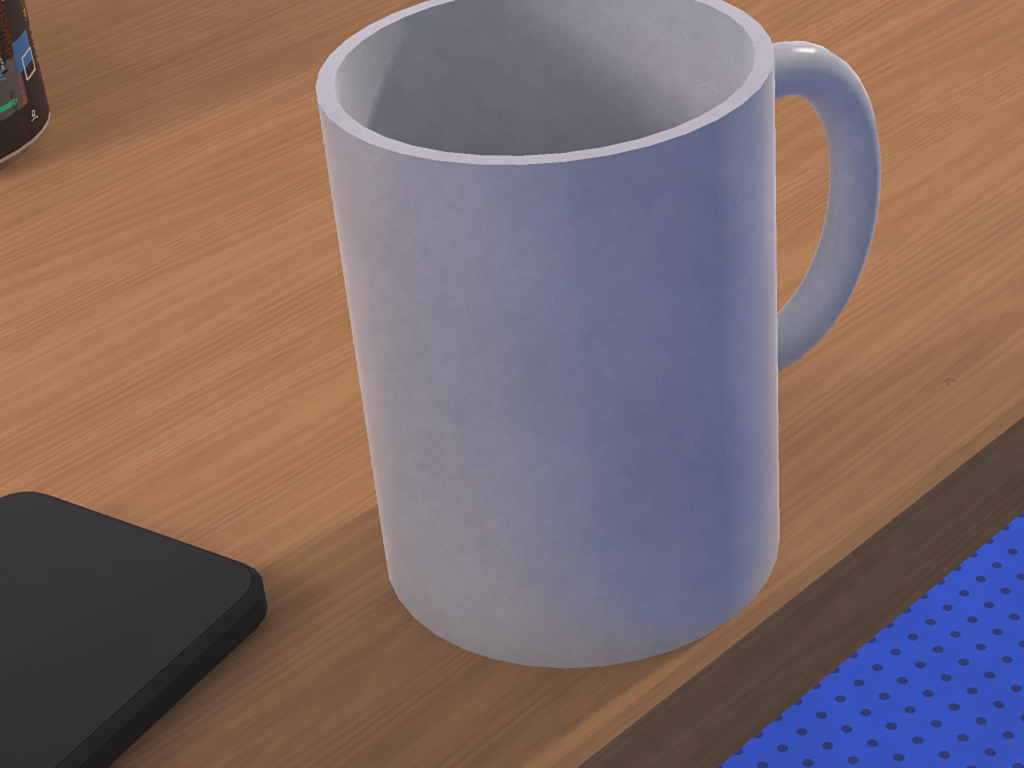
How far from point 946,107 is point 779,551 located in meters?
0.200

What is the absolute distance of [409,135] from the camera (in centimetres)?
35.0

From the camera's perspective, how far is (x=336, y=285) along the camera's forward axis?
1.519ft

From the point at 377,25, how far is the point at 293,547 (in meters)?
0.104

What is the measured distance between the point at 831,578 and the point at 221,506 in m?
0.123

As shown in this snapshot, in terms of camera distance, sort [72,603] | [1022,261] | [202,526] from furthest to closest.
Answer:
[1022,261] → [202,526] → [72,603]

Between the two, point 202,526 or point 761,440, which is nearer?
point 761,440

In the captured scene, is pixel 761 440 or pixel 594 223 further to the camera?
pixel 761 440

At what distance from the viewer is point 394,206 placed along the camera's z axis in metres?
0.300

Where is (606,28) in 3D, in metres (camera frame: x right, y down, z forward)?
(0.017, -0.065, 0.349)

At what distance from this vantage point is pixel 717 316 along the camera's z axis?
1.022 ft

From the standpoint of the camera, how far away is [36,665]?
33.9 centimetres

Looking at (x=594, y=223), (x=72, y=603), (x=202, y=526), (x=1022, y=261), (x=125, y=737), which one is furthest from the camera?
(x=1022, y=261)

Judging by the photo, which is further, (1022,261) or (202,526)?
(1022,261)

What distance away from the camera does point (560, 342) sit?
30.3cm

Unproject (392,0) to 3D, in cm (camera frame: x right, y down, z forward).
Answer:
(-3.8, -12.3, 61.9)

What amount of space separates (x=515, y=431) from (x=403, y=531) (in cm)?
4.1

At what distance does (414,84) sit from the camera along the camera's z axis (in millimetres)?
347

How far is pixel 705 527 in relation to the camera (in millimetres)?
331

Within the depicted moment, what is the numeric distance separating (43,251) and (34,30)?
0.520ft

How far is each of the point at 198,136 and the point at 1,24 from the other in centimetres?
6.1

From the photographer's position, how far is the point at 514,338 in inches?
11.94

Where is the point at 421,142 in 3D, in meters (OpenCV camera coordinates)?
(-0.017, -0.044, 0.353)
